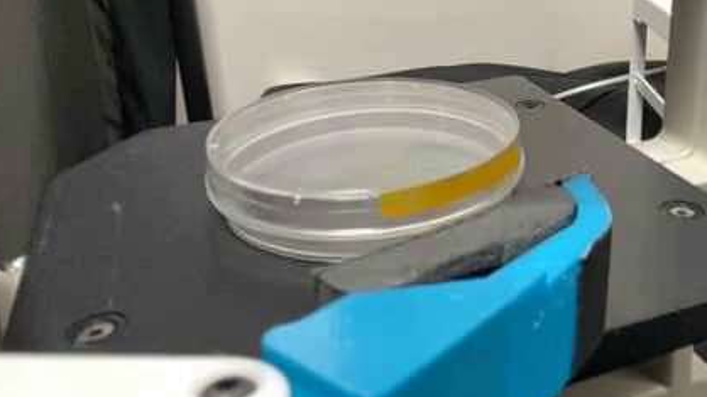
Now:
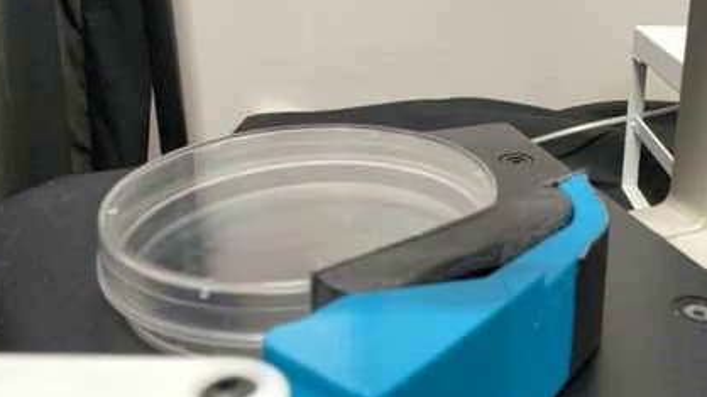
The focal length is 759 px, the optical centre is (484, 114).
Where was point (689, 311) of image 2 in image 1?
[674, 211]
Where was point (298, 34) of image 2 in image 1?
[313, 8]
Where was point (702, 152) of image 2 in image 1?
[688, 94]
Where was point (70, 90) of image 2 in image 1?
[100, 69]
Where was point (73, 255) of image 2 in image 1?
[178, 188]
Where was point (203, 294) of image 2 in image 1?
[296, 201]
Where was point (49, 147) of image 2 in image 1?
[86, 123]
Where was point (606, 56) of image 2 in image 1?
[607, 16]
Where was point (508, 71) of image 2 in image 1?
[515, 37]
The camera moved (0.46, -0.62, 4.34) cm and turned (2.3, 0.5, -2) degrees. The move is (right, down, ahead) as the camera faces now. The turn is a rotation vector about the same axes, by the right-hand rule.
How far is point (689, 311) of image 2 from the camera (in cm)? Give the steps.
In image 1: (674, 211)
Lens distortion: small
Corrected for the turn = (674, 211) rotated by (-2.3, -0.5, 2) degrees = (664, 248)
Shift in y = 248 - 311 = -63 px
Pixels from centre = 248 - 114 = 134 px
Depth = (focal length * move down - pixels from centre * move ahead) / shift = (759 * (-0.62) - 134 * 4.34) / (-63) = (-470.58 - 581.56) / (-63) = -1052.14 / (-63) = 16.7 cm
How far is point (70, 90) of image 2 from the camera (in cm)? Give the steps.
In image 1: (100, 69)
Lens distortion: small
Corrected for the turn = (100, 69) rotated by (-2.3, -0.5, 2) degrees = (94, 86)
Shift in x = 94 - 70 = 24 px
Pixels from centre = 94 - 484 = -390 px
Depth = (focal length * move right - pixels from centre * move ahead) / shift = (759 * 0.46 - (-390) * 4.34) / 24 = (349.14 - (-1692.6)) / 24 = 2041.74 / 24 = 85.1 cm
